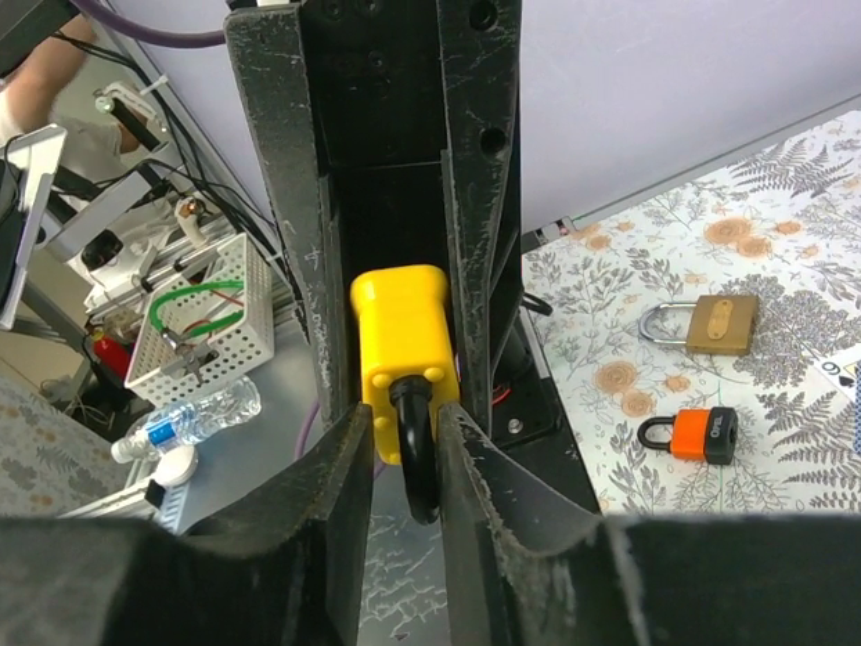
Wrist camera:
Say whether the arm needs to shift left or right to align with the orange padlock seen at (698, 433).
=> Going by the photo, right.
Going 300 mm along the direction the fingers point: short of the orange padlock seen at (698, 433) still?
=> No
